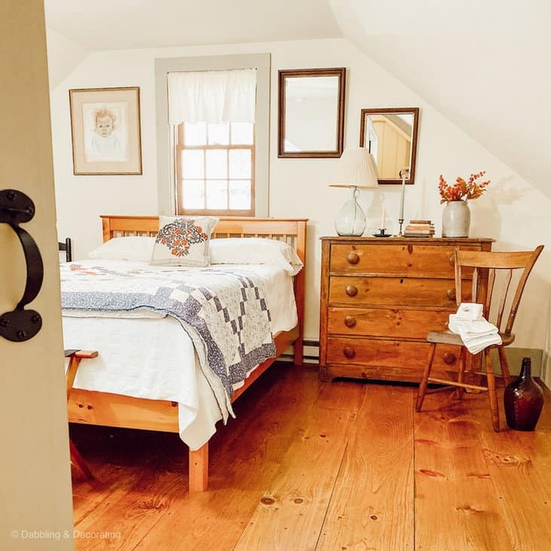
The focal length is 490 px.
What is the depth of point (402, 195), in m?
3.271
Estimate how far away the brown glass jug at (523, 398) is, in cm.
240.5
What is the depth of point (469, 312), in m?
2.543
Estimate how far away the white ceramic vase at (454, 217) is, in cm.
305.9
